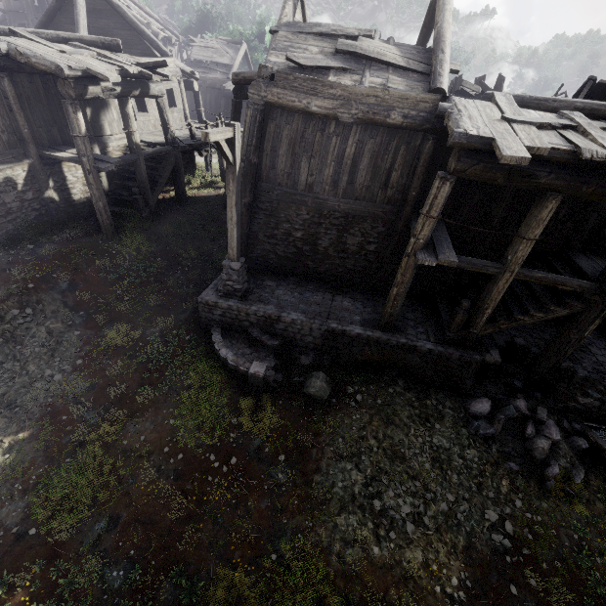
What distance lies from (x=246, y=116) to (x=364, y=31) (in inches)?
164

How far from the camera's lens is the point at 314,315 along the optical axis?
379 inches

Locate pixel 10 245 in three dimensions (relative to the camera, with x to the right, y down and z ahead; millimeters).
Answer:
(-9504, -1853, 10090)

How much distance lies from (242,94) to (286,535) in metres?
14.9

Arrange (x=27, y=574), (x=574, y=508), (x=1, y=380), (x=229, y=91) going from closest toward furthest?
(x=27, y=574), (x=574, y=508), (x=1, y=380), (x=229, y=91)

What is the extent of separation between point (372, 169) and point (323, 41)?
12.6ft

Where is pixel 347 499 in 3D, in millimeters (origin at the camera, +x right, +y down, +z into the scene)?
(1014, 4513, 7156)

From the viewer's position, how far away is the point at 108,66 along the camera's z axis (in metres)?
9.92

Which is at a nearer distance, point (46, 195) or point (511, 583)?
point (511, 583)

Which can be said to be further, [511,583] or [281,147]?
[281,147]

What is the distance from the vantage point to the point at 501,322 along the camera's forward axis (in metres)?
8.39

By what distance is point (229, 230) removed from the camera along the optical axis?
28.8 ft

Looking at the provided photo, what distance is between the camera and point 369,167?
908 centimetres

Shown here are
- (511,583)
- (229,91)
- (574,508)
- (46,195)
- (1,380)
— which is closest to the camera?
(511,583)

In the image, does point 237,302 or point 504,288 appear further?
point 237,302

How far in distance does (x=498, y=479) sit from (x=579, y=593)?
87.0 inches

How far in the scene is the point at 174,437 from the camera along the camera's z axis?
7721 mm

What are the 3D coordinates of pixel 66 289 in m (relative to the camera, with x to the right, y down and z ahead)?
(-7.59, -0.42, 10.00)

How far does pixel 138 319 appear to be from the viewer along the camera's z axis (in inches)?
403

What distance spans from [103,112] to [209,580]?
52.9 feet

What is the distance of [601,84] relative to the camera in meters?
10.9

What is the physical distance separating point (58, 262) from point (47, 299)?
1.34 meters

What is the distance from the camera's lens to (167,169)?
13.9 meters
